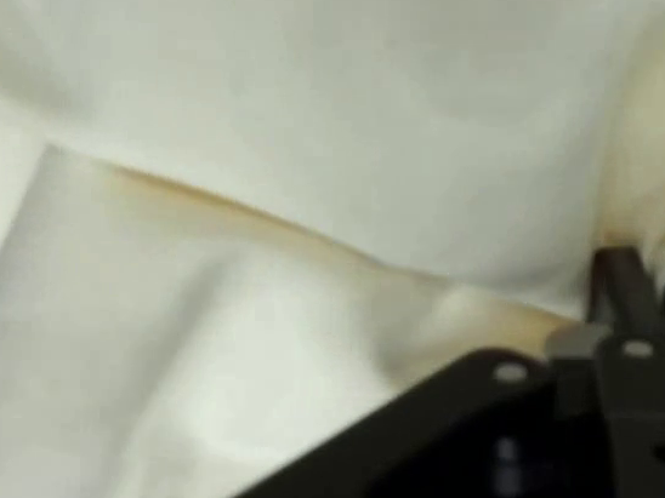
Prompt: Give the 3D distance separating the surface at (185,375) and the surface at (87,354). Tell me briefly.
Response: They're about 2.0 cm apart.

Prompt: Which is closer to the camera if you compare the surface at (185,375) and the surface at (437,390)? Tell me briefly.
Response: Pretty sure it's the surface at (437,390).

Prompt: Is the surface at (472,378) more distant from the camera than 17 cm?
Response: no

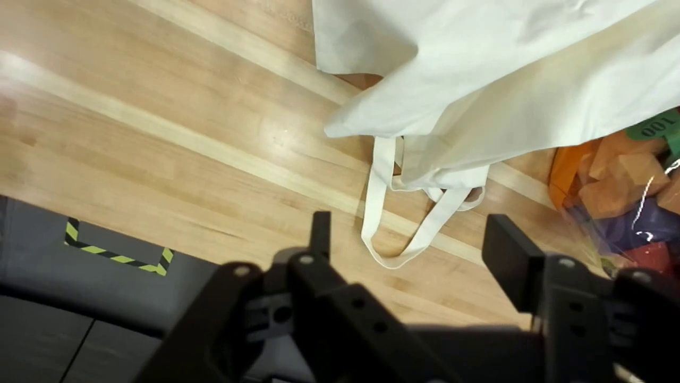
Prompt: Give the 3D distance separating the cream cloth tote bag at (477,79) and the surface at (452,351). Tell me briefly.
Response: They're about 24.0 cm apart.

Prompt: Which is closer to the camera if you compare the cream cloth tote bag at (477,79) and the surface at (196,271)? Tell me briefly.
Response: Pretty sure it's the cream cloth tote bag at (477,79).

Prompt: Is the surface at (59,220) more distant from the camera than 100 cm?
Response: yes

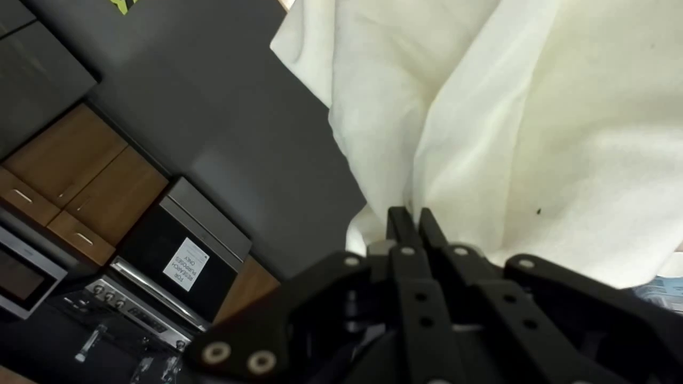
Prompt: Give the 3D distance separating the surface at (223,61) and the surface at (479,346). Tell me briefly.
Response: They're about 214.9 cm apart.

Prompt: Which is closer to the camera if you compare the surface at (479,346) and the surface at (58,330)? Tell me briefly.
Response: Pretty sure it's the surface at (479,346).

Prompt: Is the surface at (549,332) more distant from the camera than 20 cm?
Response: no

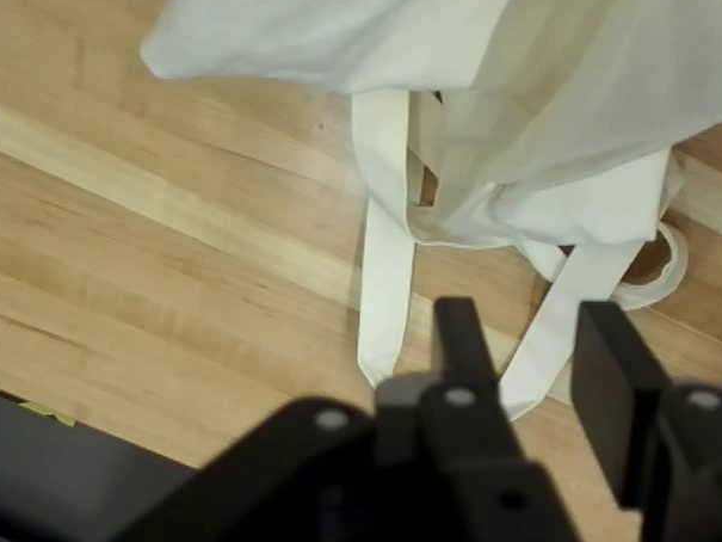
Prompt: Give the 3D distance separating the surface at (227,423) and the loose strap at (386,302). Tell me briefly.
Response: They're about 14.7 cm apart.

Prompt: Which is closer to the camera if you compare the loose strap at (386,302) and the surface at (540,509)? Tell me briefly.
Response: Pretty sure it's the surface at (540,509).

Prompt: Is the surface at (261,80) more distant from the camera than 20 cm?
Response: yes

